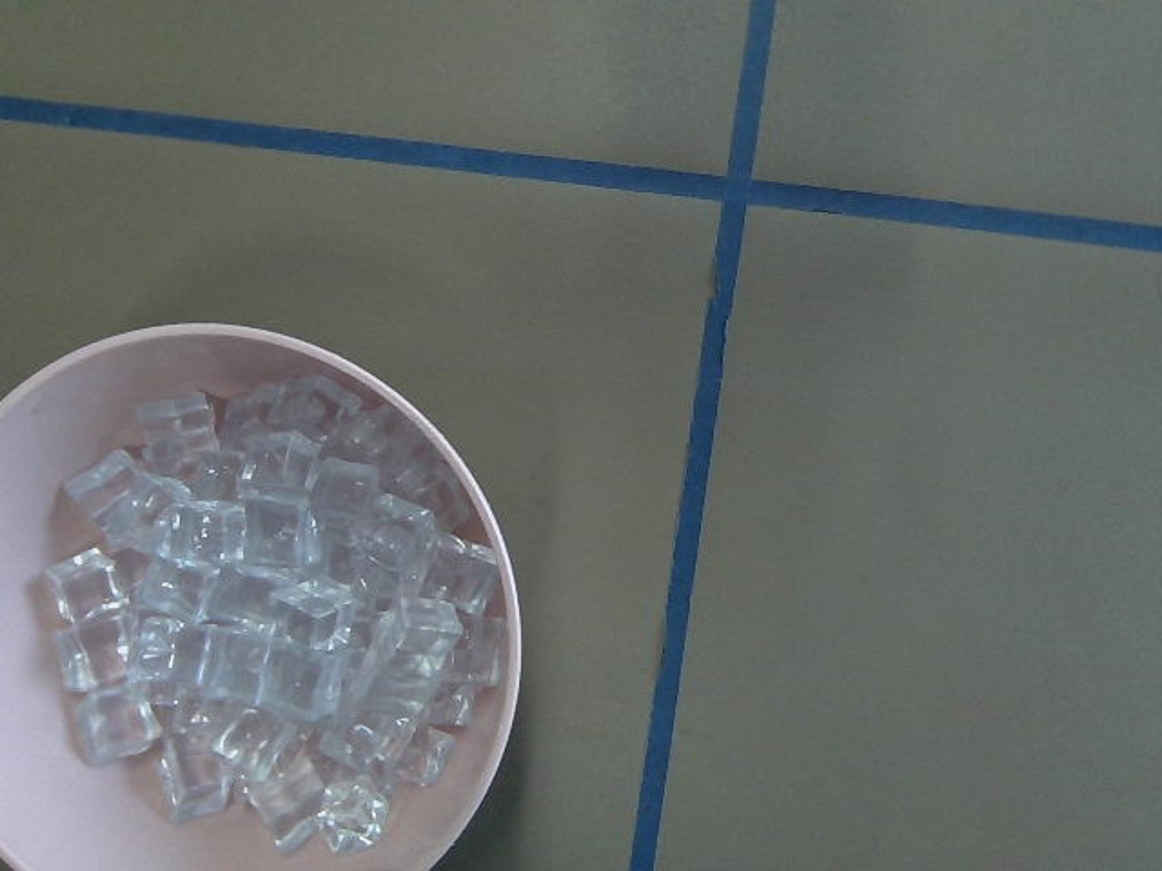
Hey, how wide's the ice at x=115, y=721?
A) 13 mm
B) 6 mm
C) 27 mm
C
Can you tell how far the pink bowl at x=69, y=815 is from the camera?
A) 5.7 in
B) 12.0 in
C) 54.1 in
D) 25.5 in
B
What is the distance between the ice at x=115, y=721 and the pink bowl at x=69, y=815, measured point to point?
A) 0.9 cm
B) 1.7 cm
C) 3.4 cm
C
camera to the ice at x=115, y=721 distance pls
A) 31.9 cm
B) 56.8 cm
A
